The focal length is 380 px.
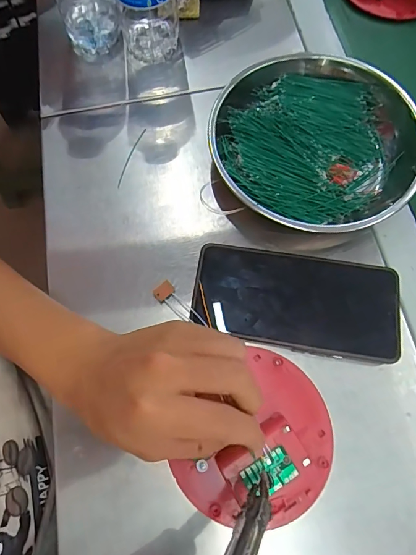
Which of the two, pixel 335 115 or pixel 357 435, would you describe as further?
pixel 335 115

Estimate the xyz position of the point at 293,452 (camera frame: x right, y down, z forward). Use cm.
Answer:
(5.8, 12.0, 27.7)

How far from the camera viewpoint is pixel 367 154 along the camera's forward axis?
36.8 centimetres

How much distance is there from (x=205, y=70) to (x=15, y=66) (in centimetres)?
40.1

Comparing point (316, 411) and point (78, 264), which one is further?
point (78, 264)

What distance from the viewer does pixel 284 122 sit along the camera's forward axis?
1.165ft

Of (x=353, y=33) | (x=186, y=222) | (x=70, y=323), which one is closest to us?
(x=70, y=323)

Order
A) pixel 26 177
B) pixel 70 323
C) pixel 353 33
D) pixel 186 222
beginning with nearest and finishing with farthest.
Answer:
pixel 70 323
pixel 186 222
pixel 353 33
pixel 26 177

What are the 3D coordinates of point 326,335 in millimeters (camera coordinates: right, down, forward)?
(93, 45, 313)

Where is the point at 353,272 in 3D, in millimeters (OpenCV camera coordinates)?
(122, -6, 331)

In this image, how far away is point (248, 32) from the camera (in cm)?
48.6

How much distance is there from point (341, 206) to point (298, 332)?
0.404 feet

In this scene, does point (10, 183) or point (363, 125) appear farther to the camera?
point (10, 183)

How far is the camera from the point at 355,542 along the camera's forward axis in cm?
28.6

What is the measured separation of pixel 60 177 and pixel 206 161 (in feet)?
0.485

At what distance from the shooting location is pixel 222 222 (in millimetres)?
351

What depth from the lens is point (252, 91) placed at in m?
0.373

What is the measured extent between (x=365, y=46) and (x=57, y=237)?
42.1cm

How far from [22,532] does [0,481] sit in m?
0.047

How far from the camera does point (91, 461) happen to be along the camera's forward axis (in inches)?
24.22

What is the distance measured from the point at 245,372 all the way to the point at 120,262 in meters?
0.174

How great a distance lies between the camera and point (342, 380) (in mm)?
315

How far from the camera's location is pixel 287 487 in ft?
0.895
